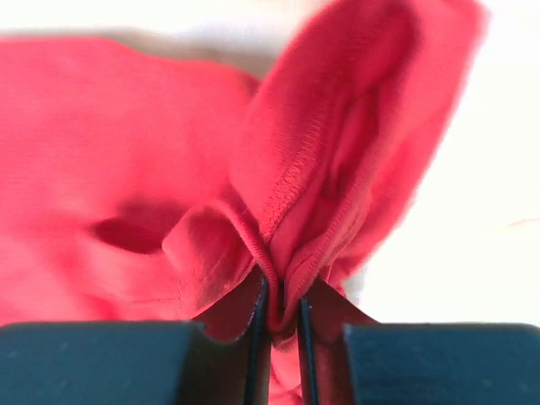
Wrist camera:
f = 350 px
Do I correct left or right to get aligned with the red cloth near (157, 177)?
left
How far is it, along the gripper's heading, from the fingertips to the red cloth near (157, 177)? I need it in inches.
1.8 in
